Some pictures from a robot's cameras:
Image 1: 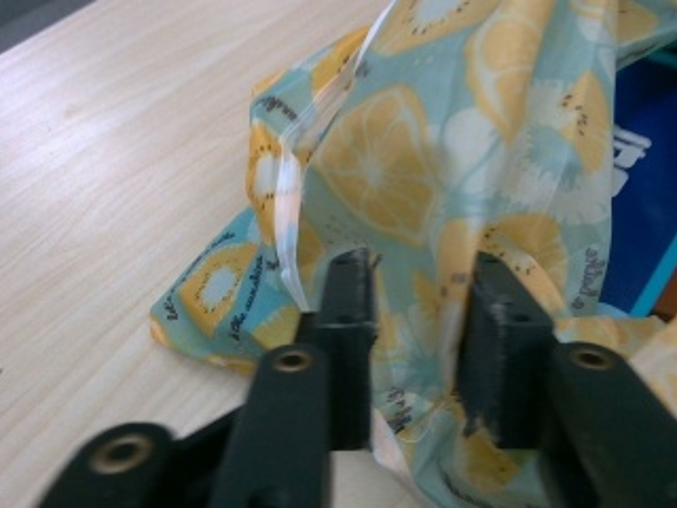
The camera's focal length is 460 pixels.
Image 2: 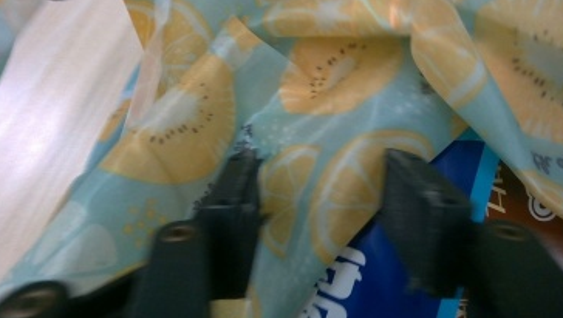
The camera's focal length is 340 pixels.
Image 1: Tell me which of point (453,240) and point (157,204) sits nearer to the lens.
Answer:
Point (453,240).
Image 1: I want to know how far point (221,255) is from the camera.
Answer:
20.0 cm.
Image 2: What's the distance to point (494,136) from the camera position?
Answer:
8.3 cm.
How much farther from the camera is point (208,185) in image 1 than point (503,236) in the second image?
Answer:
19.6 cm.
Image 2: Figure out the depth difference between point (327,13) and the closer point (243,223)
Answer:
2.3 cm.
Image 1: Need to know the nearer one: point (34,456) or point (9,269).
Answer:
Point (34,456).
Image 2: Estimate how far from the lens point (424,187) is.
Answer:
7.4 cm.
